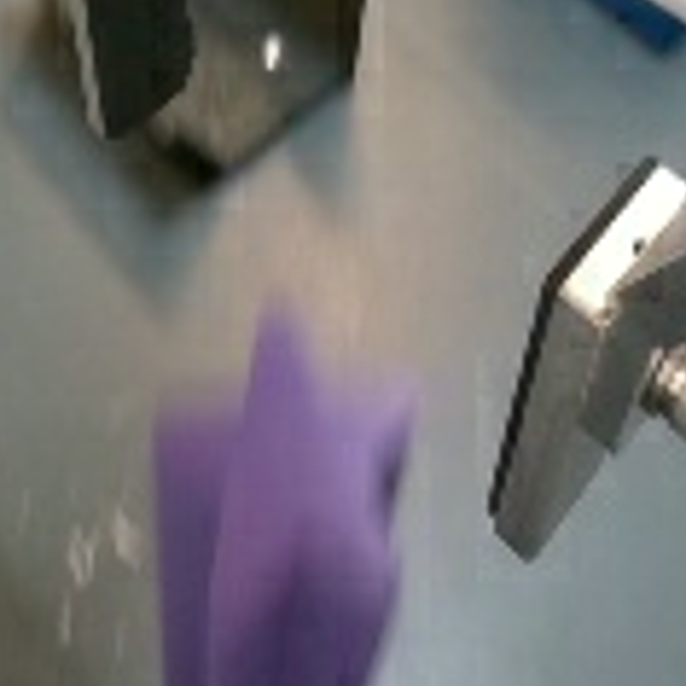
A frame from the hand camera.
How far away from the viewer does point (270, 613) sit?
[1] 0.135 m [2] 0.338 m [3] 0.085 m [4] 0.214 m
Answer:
[1] 0.135 m
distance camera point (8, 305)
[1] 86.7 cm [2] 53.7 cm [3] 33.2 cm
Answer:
[3] 33.2 cm
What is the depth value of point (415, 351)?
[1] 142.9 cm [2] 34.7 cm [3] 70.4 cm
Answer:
[2] 34.7 cm
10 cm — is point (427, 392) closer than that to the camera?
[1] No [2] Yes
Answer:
[1] No
